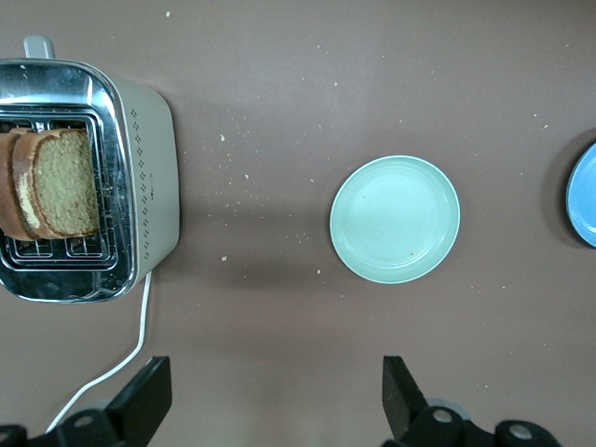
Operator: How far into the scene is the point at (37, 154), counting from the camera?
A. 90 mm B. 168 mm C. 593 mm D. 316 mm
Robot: D
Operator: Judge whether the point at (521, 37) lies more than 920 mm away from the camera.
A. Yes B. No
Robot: B
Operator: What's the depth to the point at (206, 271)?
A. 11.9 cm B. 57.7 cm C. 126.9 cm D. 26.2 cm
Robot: B
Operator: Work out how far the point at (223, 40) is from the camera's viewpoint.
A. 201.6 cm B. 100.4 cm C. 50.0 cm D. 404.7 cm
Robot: C
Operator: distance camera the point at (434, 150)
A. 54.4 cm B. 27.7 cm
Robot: A
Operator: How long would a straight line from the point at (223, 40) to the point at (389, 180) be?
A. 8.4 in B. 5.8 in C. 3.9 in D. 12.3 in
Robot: D
